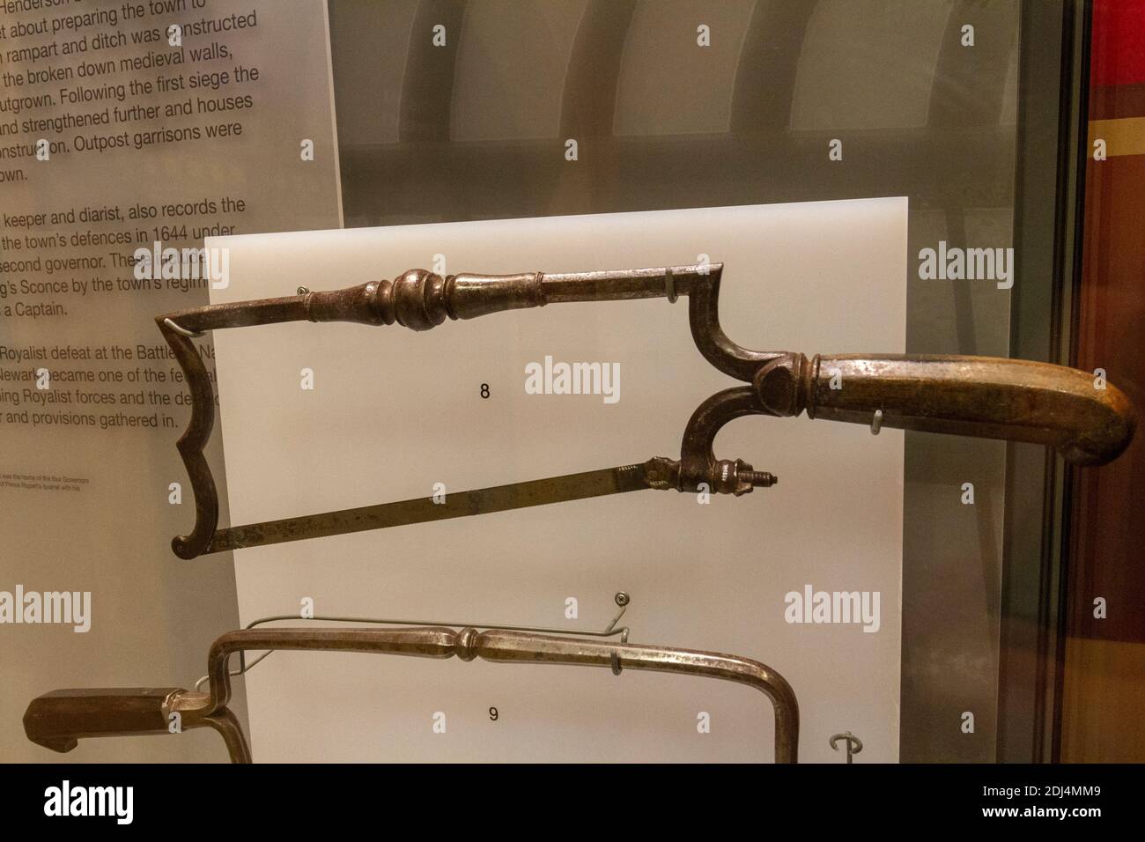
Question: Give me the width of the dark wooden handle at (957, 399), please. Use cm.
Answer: approximately 3.2 centimetres

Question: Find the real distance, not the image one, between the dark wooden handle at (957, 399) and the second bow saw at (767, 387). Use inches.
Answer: approximately 3.1 inches

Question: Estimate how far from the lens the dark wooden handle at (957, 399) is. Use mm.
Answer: approximately 449 millimetres

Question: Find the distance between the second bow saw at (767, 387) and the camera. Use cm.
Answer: approximately 47.2 centimetres

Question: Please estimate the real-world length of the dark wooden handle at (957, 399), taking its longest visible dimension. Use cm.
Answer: approximately 15.9 centimetres

